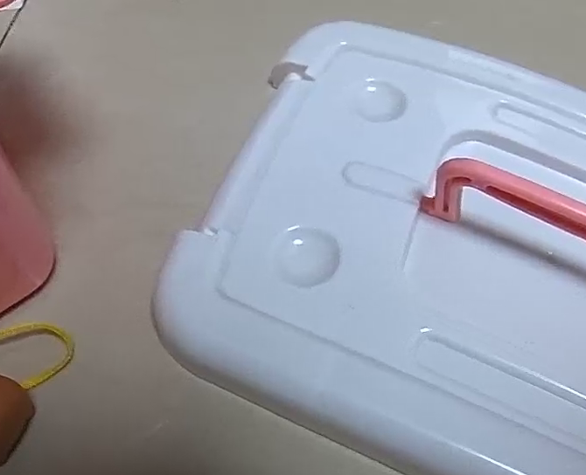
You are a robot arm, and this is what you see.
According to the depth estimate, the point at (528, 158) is 0.272 metres from the camera.
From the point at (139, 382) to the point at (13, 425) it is 0.051 metres.
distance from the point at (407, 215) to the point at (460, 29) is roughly 0.146 metres
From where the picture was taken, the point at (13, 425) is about 0.218 metres away.
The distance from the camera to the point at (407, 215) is 0.256 metres.
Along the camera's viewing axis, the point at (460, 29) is 0.342 metres out.
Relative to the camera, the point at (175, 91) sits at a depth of 0.322 metres.
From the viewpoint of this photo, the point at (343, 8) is 0.352 metres away.
